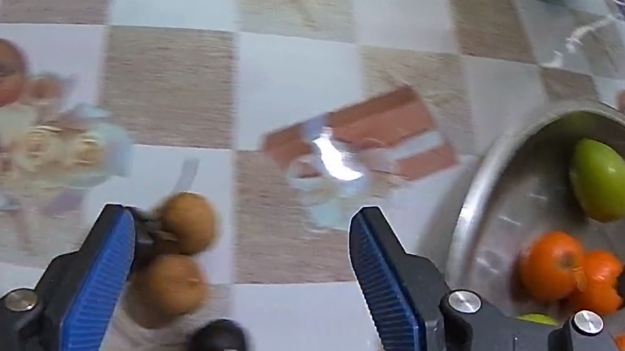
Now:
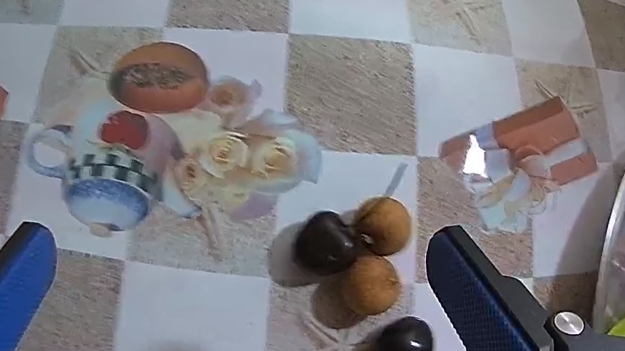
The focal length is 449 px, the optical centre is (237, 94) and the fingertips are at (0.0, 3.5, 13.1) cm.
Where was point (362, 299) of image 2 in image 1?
[165, 299]
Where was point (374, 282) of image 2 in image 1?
[174, 282]
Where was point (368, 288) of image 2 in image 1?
[168, 288]
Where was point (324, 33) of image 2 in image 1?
[143, 23]
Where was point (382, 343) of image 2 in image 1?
[194, 346]
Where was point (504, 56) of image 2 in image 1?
[345, 43]
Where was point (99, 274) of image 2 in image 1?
out of view
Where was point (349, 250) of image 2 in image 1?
[148, 247]
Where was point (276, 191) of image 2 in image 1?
[86, 185]
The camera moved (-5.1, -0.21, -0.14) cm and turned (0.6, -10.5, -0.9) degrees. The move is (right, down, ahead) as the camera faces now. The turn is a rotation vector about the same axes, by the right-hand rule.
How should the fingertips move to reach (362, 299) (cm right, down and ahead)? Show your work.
In image 1: (165, 299)
Lens distortion: too large to triangulate
Estimated depth ≈ 16.1 cm
Right of the camera ≈ 5.0 cm
Down from the camera ≈ 8.2 cm
From the fingertips = (right, down, depth) − fingertips = (5.0, 8.2, 16.1) − (0.0, 3.5, 13.1) = (5.0, 4.7, 3.0) cm
Would the fingertips close on that exact spot? no
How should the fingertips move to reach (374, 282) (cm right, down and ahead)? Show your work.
In image 1: (174, 282)
Lens distortion: too large to triangulate
Estimated depth ≈ 16.2 cm
Right of the camera ≈ 5.5 cm
Down from the camera ≈ 7.5 cm
From the fingertips = (right, down, depth) − fingertips = (5.5, 7.5, 16.2) − (0.0, 3.5, 13.1) = (5.5, 4.0, 3.1) cm
Would the fingertips close on that exact spot? no
